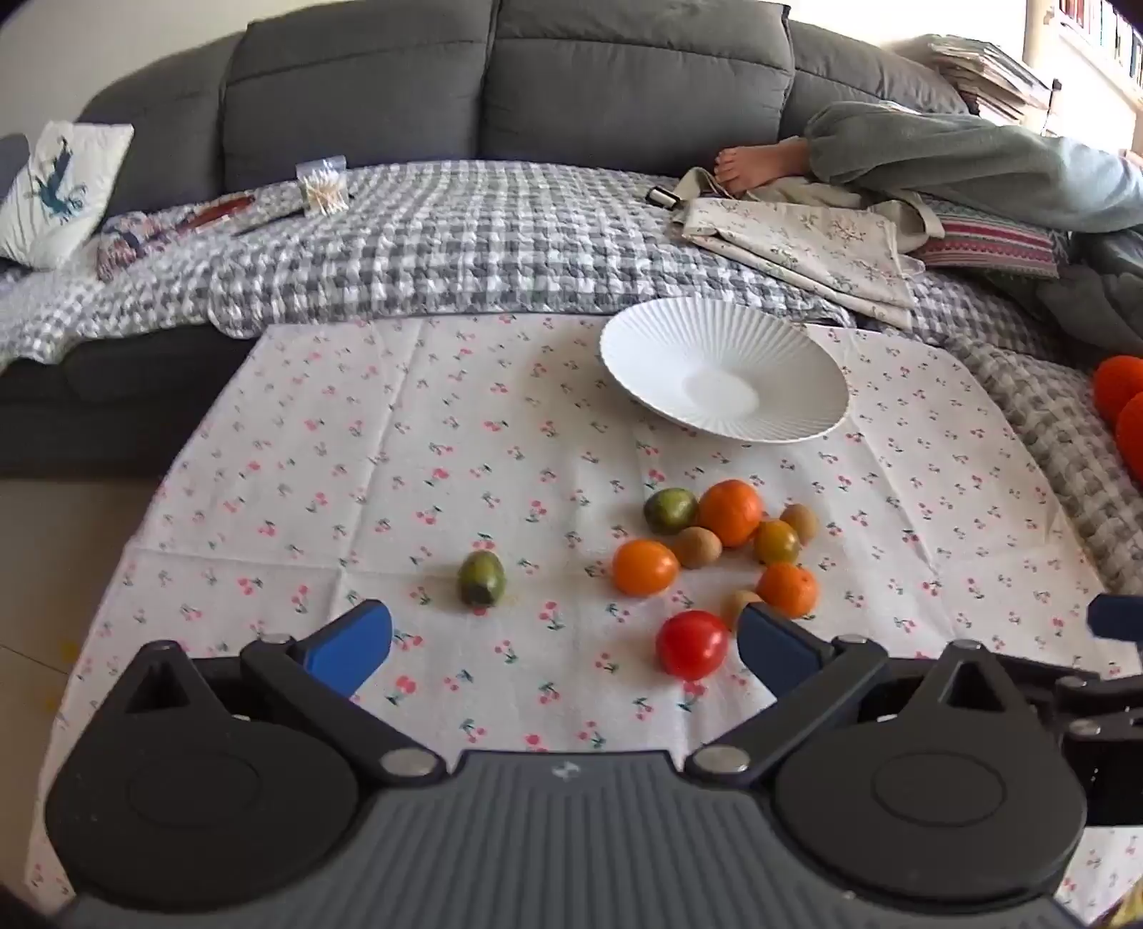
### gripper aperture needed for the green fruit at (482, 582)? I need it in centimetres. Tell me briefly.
The estimated width of the green fruit at (482, 582) is 2.7 centimetres.

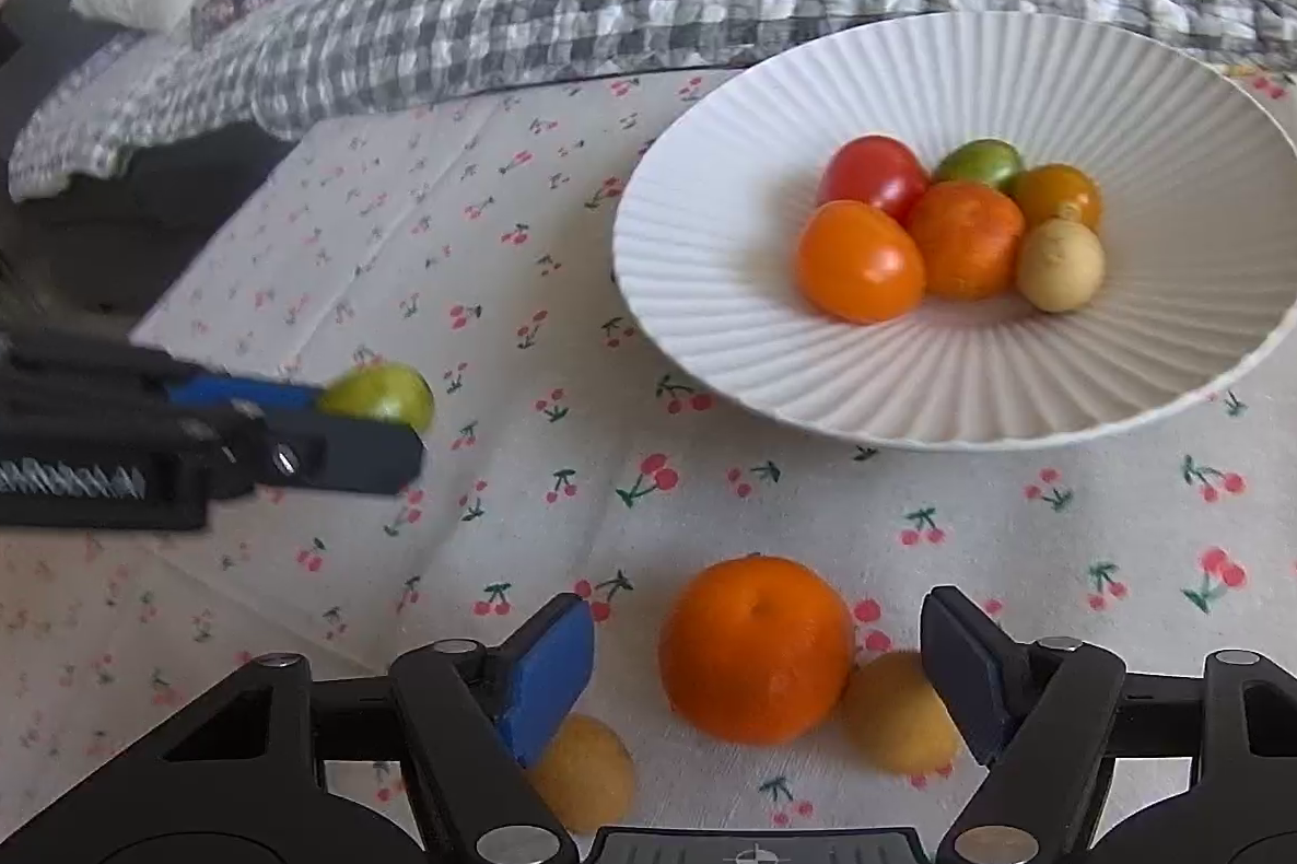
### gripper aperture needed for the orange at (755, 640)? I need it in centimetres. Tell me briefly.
The estimated width of the orange at (755, 640) is 3.8 centimetres.

